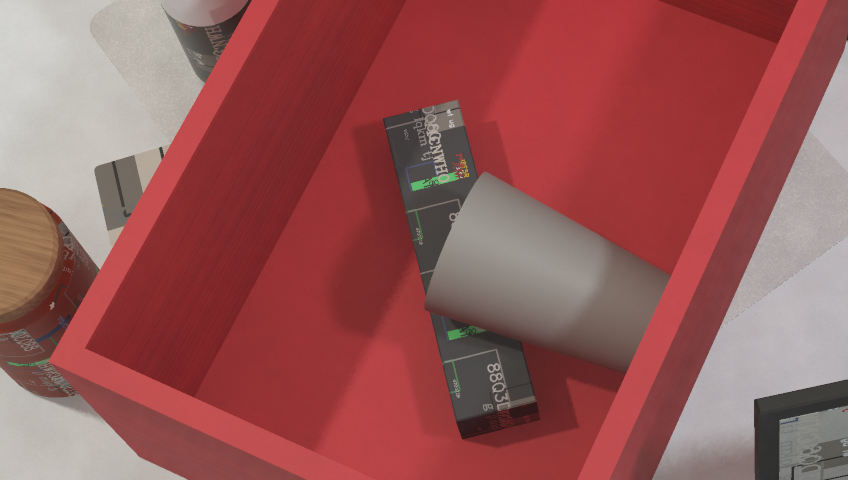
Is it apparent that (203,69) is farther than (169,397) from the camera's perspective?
Yes

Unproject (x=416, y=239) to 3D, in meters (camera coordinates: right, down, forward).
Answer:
(-0.004, 0.000, 1.019)

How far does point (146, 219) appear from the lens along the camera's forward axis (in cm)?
89.6

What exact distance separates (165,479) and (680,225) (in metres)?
0.317

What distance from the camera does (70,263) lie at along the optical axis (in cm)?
95.2

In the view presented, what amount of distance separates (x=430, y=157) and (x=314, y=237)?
8.4cm

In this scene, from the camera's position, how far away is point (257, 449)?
84.8 centimetres

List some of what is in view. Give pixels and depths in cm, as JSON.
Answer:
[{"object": "cup", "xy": [543, 279], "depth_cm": 93.4}]

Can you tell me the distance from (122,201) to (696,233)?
0.377m

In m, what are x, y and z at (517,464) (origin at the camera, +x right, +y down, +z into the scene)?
(0.050, 0.120, 1.004)

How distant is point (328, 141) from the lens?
3.552ft

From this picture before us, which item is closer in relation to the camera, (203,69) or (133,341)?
(133,341)

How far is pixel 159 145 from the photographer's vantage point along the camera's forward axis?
1103 mm

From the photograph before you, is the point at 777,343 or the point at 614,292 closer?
the point at 614,292

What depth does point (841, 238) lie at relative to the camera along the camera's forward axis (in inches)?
40.69

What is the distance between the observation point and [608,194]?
3.462 ft

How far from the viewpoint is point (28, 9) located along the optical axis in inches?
45.15

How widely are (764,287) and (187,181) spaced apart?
32.7cm
